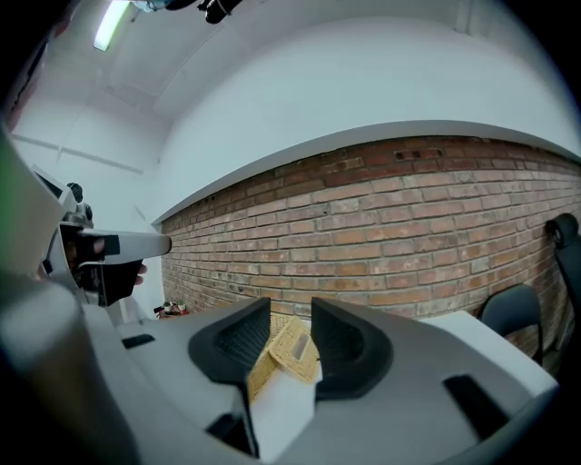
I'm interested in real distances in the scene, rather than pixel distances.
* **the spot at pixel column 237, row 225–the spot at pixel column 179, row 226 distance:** 81.4 cm
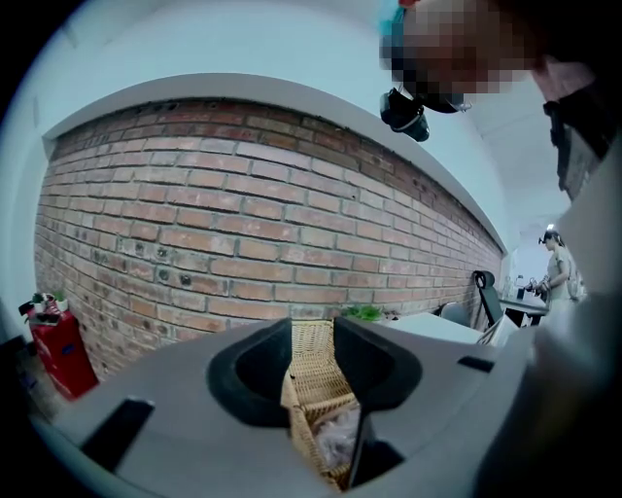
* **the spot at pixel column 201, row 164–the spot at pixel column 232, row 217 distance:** 19.1 cm
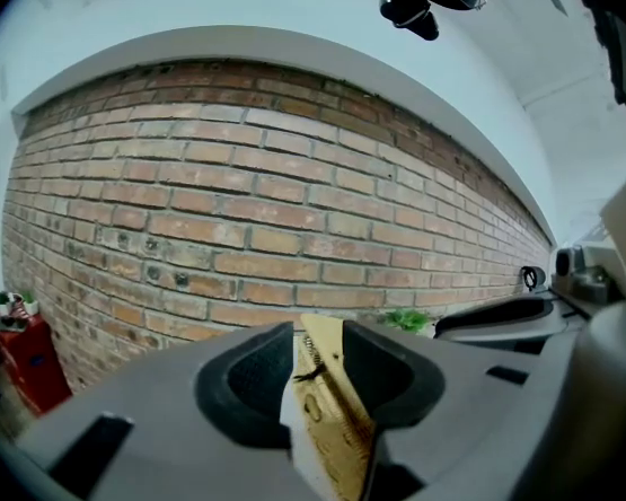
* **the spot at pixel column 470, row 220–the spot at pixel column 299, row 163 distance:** 66.2 cm
